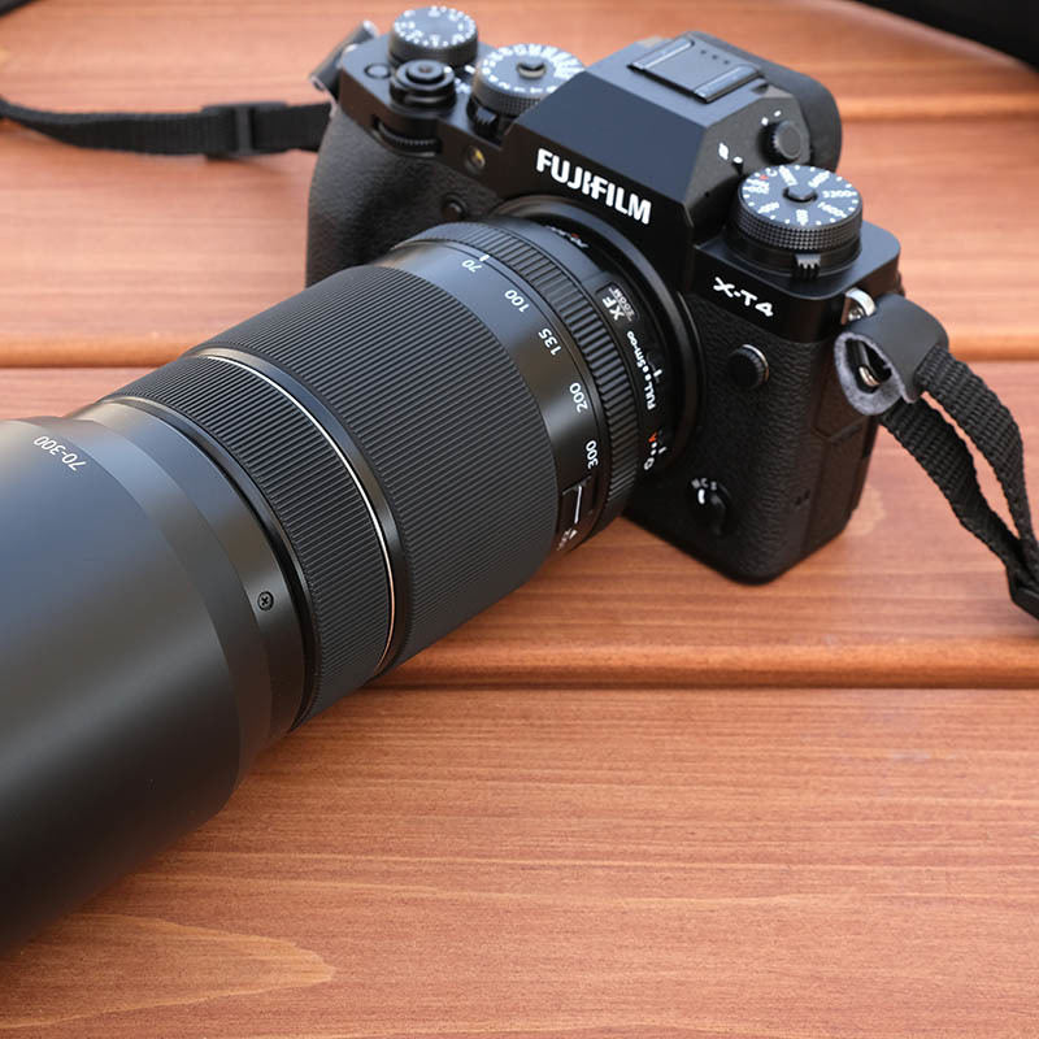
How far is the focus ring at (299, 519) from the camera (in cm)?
41.1
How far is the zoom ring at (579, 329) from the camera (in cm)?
45.2
